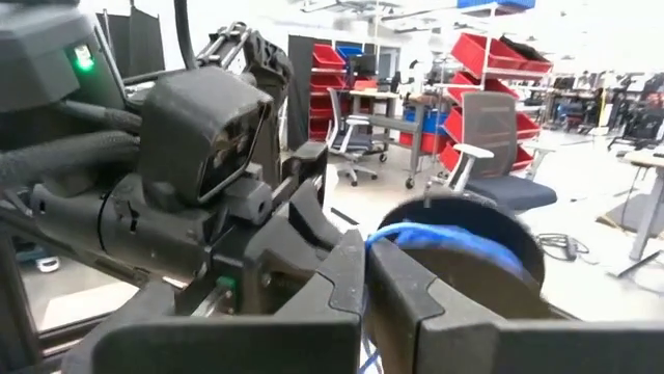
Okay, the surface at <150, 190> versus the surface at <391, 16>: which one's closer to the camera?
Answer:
The surface at <150, 190>.
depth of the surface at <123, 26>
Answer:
About 3.40 meters.
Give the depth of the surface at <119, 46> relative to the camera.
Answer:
About 3.45 meters.
